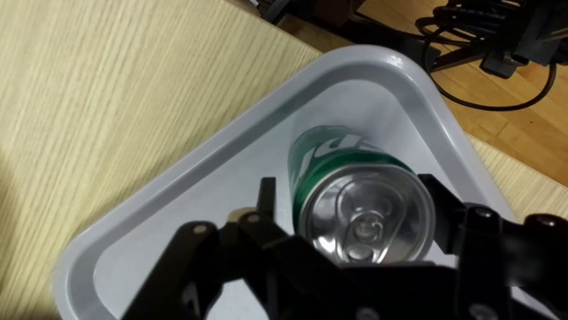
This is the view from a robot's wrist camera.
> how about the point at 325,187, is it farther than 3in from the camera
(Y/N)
Y
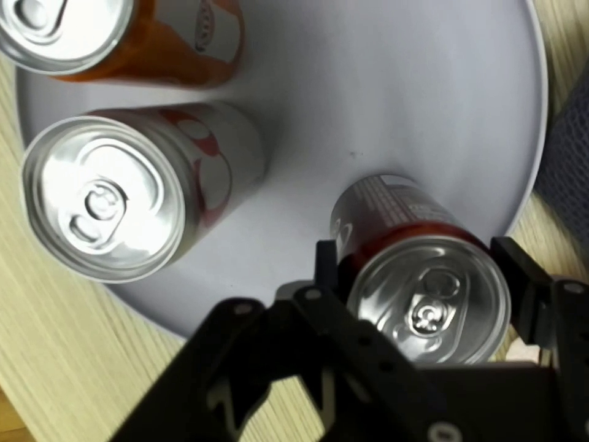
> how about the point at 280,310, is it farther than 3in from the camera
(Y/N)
Y
